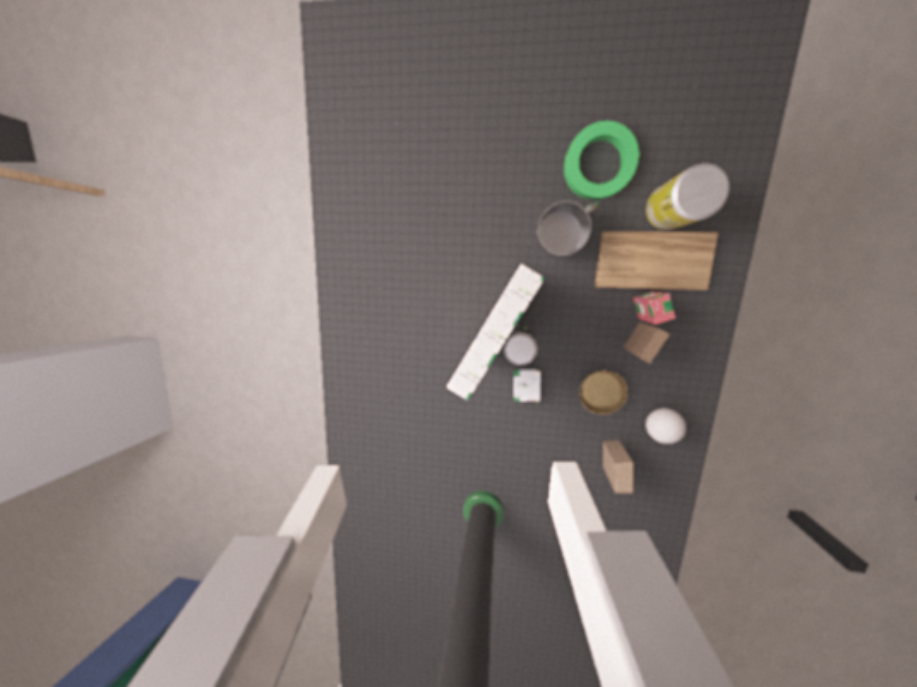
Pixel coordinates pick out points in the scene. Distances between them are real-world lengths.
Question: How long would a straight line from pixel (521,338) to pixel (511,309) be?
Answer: 12 centimeters

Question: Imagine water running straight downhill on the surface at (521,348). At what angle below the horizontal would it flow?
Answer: 0 deg

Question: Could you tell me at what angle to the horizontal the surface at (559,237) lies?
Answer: 0 deg

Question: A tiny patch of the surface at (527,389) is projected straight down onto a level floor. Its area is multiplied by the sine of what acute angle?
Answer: 90 deg

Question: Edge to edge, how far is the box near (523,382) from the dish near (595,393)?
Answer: 8 centimeters

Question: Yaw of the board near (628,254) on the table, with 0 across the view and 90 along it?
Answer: 1 deg

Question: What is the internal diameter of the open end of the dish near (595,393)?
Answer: 9 centimeters

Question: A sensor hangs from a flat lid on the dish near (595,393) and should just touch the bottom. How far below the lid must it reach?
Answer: 2 centimeters

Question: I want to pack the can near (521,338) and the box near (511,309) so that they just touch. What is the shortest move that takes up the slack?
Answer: 1 centimeter

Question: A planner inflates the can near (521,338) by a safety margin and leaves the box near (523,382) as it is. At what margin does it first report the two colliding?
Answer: 4 centimeters

